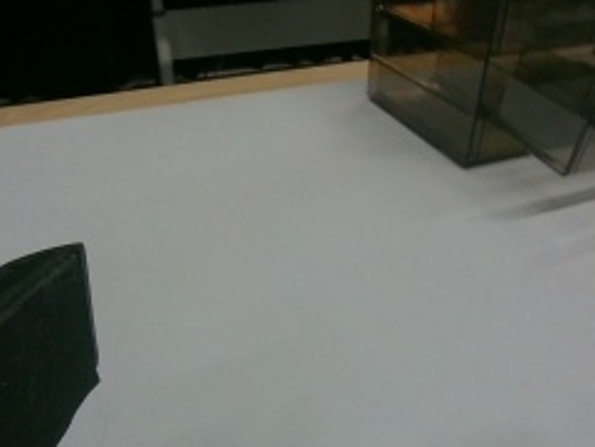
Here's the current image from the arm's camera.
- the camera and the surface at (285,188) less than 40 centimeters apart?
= Yes
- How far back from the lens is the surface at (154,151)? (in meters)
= 0.367
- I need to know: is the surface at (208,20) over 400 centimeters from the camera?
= No
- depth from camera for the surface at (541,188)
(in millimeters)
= 328
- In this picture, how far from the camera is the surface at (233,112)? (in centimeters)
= 42.2
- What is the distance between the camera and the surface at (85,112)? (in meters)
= 0.475
